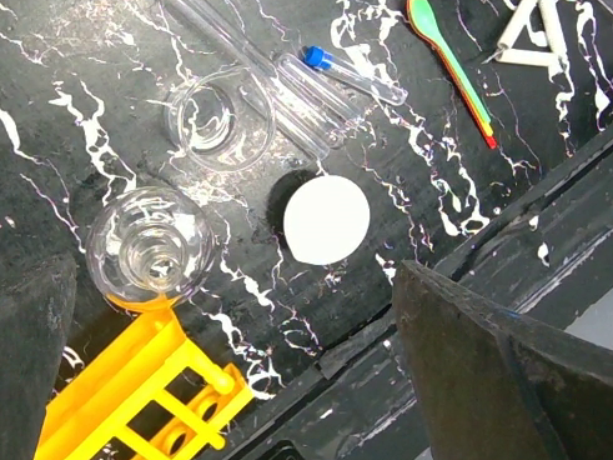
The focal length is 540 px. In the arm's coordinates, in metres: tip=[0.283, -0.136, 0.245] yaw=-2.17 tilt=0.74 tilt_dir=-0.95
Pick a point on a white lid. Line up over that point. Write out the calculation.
White lid: pixel (328, 211)
Spot straight below the gripper: (134, 170)
Error right in the picture: about 0.133 m
Error up in the picture: about -0.032 m
Picture right, in the arm's axes = (cos(yaw), sin(yaw)) = (cos(-2.17), sin(-2.17)) = (-0.564, -0.826)
Picture up, in the arm's axes = (-sin(yaw), cos(yaw)) = (0.826, -0.564)
Move = error right * picture right + error up * picture up = 0.133 * (-0.564, -0.826) + (-0.032) * (0.826, -0.564) = (-0.101, -0.092) m
New position = tip + move = (0.283, -0.136) + (-0.101, -0.092) = (0.182, -0.228) m
Length of the move = sqrt((-0.101)^2 + (-0.092)^2) = 0.137 m
Lined up before the move (within 0.02 m)? 0.137 >= 0.02, so no
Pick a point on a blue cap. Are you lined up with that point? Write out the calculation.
Blue cap: pixel (317, 58)
Spot straight below the gripper: (134, 170)
Error right in the picture: about 0.126 m
Error up in the picture: about 0.075 m
Picture right, in the arm's axes = (cos(yaw), sin(yaw)) = (cos(-2.17), sin(-2.17)) = (-0.564, -0.826)
Picture up, in the arm's axes = (-sin(yaw), cos(yaw)) = (0.826, -0.564)
Move = error right * picture right + error up * picture up = 0.126 * (-0.564, -0.826) + 0.075 * (0.826, -0.564) = (-0.009, -0.146) m
New position = tip + move = (0.283, -0.136) + (-0.009, -0.146) = (0.274, -0.282) m
Length of the move = sqrt((-0.009)^2 + (-0.146)^2) = 0.146 m
Lined up (within 0.02 m)? 0.146 >= 0.02, so no
